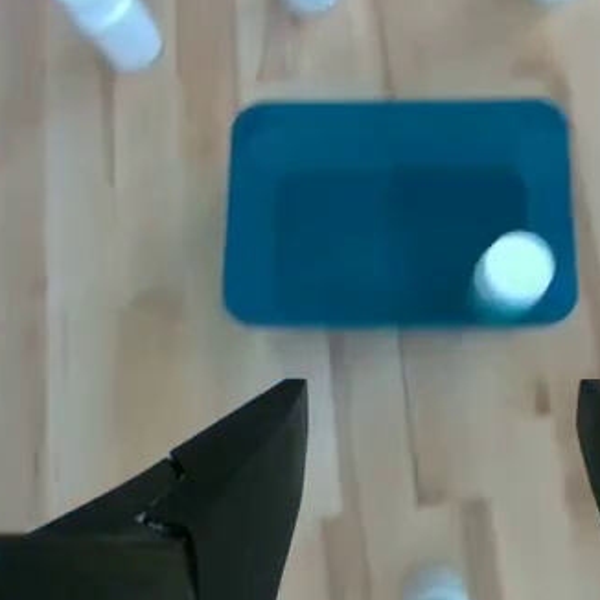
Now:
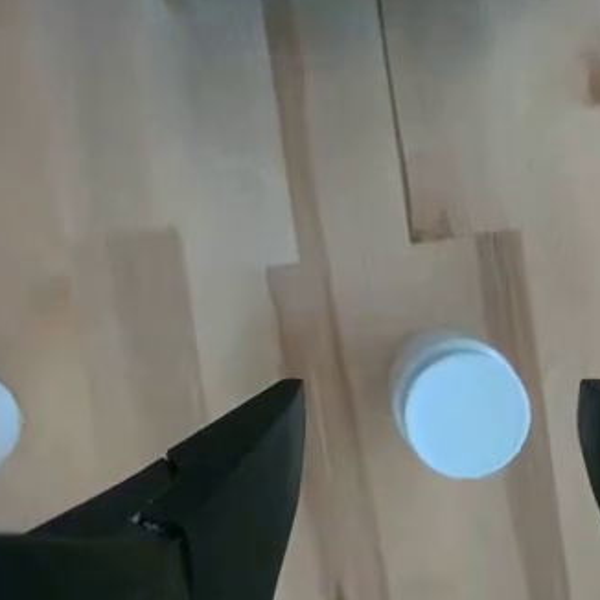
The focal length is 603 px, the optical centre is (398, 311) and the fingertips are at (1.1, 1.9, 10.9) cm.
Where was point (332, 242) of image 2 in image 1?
[365, 503]
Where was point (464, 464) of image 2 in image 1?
out of view
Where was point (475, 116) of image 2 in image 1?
[461, 419]
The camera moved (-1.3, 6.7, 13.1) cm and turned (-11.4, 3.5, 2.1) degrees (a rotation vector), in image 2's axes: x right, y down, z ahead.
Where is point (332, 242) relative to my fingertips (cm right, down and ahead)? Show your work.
Same point in image 1: (365, 503)
Lens distortion: small
Without the rotation = (365, 503) rotated by (11.4, -3.5, -2.1) degrees = (335, 379)
Shift in y = 379 - 242 = 137 px
Pixels from centre = 379 - 311 = 68 px
Depth = (focal length * move down - pixels from centre * move ahead) / shift = (603 * 6.7 - 68 * 13.1) / 137 = (4040.1 - 890.8) / 137 = 3149.3 / 137 = 23.0 cm
Right of the camera = (x - centre x) * depth / focal length = (332 - 398) * 23.0 / 603 = -2.5 cm
Down from the camera = (y - centre y) * depth / focal length = (242 - 311) * 23.0 / 603 = -2.6 cm
Offset = (right, down, depth) - fingertips = (-2.5, -2.6, 23.0) - (1.1, 1.9, 10.9) = (-3.6, -4.5, 12.1) cm
Between the fingers? no
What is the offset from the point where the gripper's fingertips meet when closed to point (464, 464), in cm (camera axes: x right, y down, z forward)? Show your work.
Same point in image 1: out of view, so can't triangulate
Depth ≈ 16.2 cm
Right of the camera = (x - centre x) * depth / focal length = (464 - 398) * 16.2 / 603 = 1.8 cm
Down from the camera = (y - centre y) * depth / focal length = (464 - 311) * 16.2 / 603 = 4.1 cm
Offset = (right, down, depth) - fingertips = (1.8, 4.1, 16.2) - (1.1, 1.9, 10.9) = (0.7, 2.2, 5.3) cm
Between the fingers? no
